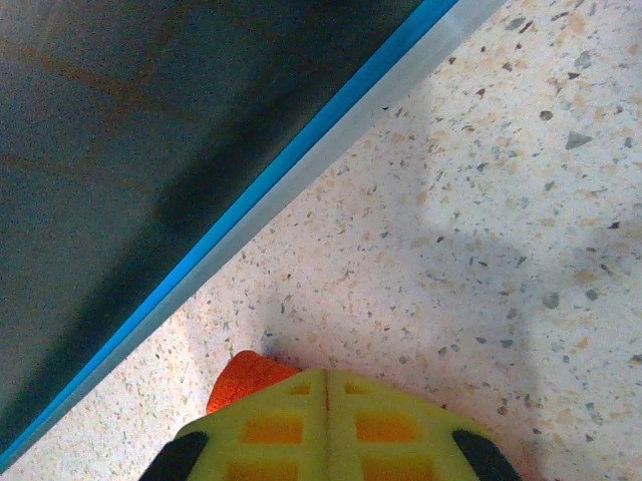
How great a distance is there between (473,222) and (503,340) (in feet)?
0.105

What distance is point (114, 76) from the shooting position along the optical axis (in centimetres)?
10.9

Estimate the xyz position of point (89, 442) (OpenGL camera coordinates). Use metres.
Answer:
(-0.142, -0.121, -0.237)

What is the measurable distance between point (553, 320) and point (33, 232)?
0.174 meters

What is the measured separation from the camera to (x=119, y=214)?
158 mm

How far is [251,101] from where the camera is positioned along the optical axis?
0.137 metres

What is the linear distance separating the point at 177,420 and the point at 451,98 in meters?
0.180

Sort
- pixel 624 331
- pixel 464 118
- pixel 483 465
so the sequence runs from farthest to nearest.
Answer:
pixel 464 118
pixel 624 331
pixel 483 465

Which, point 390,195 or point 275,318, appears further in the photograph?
point 275,318

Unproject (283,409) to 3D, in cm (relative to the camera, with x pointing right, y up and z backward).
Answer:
(-0.7, -3.0, -7.1)

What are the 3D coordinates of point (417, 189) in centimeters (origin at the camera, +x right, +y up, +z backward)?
(2.9, 1.7, -11.9)

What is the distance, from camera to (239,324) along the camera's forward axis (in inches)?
6.39

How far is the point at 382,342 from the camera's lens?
12.3 centimetres

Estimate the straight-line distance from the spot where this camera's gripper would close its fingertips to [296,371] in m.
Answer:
0.037

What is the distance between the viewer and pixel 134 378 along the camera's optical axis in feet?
0.686

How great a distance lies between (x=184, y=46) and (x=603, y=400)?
140 mm

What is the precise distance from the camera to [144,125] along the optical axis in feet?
0.418

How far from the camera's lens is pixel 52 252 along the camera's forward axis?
160mm

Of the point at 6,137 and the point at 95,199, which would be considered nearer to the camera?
the point at 6,137

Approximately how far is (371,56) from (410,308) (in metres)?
0.088

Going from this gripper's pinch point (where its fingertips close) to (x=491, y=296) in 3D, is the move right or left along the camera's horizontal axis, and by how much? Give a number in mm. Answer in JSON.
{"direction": "right", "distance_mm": 44}

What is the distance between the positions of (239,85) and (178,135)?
0.092ft

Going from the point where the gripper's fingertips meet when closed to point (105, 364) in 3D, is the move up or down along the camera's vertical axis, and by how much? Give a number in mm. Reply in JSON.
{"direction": "down", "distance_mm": 38}

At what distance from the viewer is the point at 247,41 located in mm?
117

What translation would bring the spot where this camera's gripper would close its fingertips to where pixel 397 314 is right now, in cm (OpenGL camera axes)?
(2.2, 1.3, -2.7)

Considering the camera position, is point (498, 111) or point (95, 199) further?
point (95, 199)

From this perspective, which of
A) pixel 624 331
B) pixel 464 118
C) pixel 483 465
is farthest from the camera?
pixel 464 118
